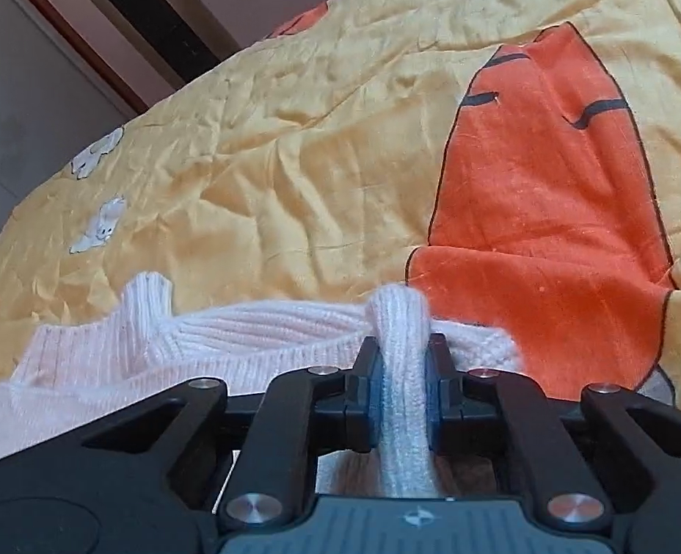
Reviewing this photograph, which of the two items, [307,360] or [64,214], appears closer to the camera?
[307,360]

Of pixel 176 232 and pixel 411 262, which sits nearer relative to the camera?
pixel 411 262

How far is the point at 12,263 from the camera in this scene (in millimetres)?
556

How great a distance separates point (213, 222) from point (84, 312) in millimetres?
125

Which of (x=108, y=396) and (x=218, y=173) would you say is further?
(x=218, y=173)

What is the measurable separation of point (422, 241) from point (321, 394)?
0.342 feet

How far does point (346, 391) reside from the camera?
105 mm

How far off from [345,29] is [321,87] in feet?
0.236

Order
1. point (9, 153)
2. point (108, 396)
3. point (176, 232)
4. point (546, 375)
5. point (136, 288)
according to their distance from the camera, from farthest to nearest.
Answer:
point (9, 153), point (176, 232), point (136, 288), point (108, 396), point (546, 375)

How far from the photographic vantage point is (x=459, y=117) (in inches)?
8.04

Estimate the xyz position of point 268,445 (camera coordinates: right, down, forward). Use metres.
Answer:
(-0.011, 0.024, 0.075)

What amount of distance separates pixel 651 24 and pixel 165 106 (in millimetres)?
454

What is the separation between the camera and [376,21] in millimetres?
339

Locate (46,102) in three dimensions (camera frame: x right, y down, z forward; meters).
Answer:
(-0.754, -0.410, 1.187)

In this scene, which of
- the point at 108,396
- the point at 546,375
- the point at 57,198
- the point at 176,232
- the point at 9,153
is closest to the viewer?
the point at 546,375

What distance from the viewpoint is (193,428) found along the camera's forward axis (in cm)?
7.9

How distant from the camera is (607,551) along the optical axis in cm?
4.9

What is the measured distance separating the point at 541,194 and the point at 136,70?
1.463 m

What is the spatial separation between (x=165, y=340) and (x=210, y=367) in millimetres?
39

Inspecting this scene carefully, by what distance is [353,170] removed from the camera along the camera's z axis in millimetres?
238

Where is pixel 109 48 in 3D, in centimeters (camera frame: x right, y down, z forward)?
(-65.2, -59.8, 131.6)

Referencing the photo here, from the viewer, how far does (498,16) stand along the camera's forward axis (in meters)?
0.252

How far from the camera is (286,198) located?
10.20 inches
